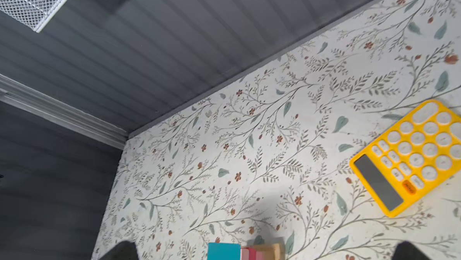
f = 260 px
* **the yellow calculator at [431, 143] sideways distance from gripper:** right by 0.208 meters
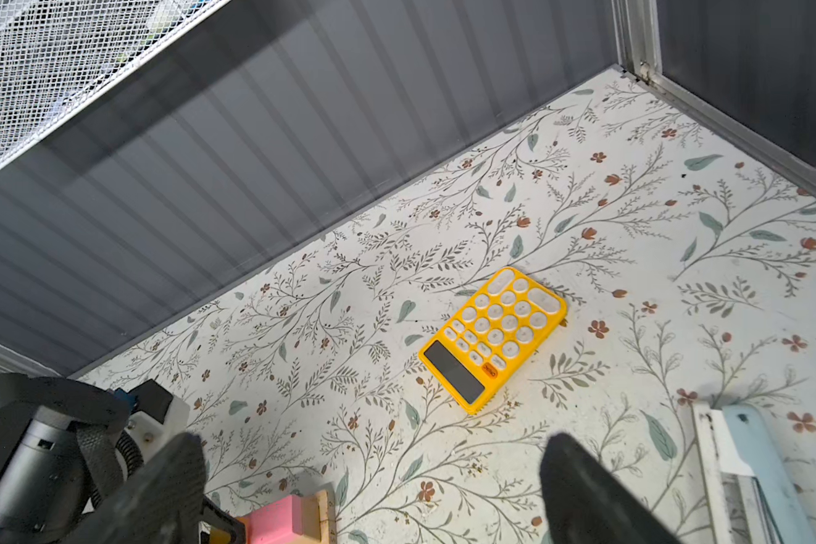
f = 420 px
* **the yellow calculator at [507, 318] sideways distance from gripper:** right by 0.140 meters
